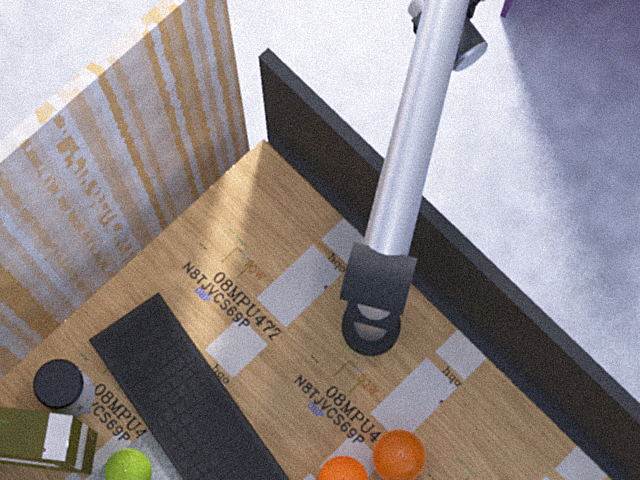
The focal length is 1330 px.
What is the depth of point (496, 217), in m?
2.913
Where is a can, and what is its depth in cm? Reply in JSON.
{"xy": [63, 388], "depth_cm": 192.4}
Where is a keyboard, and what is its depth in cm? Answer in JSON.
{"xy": [182, 397], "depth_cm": 201.4}
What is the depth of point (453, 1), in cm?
162.4
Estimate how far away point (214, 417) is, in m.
2.005
